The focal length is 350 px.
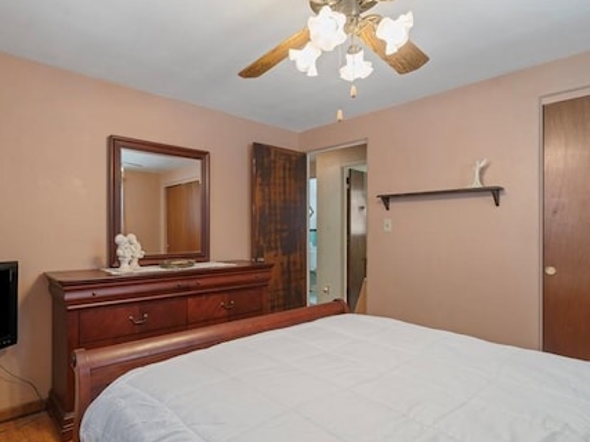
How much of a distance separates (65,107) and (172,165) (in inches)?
34.7

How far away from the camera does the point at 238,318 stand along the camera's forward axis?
2.68 meters

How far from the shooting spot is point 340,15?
1.30 metres

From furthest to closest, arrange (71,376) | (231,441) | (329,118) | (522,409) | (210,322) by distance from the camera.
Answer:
(329,118)
(210,322)
(71,376)
(522,409)
(231,441)

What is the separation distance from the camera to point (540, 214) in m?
2.64

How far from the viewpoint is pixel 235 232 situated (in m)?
3.38

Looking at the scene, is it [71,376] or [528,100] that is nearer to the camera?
[71,376]

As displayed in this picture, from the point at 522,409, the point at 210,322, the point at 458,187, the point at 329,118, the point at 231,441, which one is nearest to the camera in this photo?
the point at 231,441

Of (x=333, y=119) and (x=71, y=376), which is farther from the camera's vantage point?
(x=333, y=119)

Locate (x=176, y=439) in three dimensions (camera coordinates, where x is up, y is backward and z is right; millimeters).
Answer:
(-551, -839, -302)

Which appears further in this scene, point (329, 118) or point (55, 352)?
point (329, 118)

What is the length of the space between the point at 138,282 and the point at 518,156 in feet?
8.97

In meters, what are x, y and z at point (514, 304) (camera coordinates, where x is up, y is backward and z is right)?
(-0.59, -2.71, 1.51)

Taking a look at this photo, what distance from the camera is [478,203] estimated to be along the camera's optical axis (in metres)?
2.88

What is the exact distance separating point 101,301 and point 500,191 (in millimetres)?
2826

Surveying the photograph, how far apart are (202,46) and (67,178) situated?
4.18ft

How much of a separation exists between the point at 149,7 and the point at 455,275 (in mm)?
2766

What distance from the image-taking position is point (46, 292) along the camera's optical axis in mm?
2137

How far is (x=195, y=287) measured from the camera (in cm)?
243

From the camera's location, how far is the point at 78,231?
7.54ft

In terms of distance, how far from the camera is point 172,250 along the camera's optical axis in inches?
112

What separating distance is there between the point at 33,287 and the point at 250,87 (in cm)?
211

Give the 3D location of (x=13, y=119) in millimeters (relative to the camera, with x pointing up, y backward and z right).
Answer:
(644, -2024, -1791)
